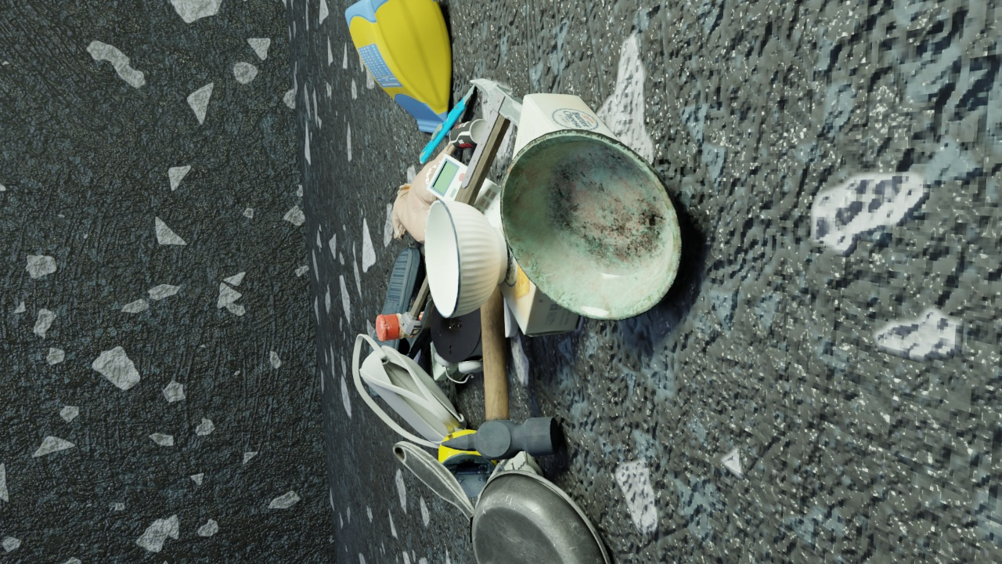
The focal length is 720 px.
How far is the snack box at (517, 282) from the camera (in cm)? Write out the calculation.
Edge pixels: (569, 94), (547, 335)
Real span: about 22.8 cm
Span in pixels = sqrt((569 - 547)^2 + (335 - 94)^2) = 242 px
Distance from the camera = focal length * real span / span in pixels = 720 * 22.8 / 242 = 67.8 cm
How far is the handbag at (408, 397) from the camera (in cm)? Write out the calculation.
Edge pixels: (357, 335), (453, 432)
Real span: about 19.8 cm
Span in pixels = sqrt((453 - 357)^2 + (432 - 335)^2) = 136 px
Distance from the camera = focal length * real span / span in pixels = 720 * 19.8 / 136 = 104.8 cm
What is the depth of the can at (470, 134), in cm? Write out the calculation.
Edge pixels: (449, 139), (487, 130)
Real span: about 4.9 cm
Span in pixels = sqrt((487 - 449)^2 + (139 - 130)^2) = 39 px
Distance from the camera = focal length * real span / span in pixels = 720 * 4.9 / 39 = 90.5 cm
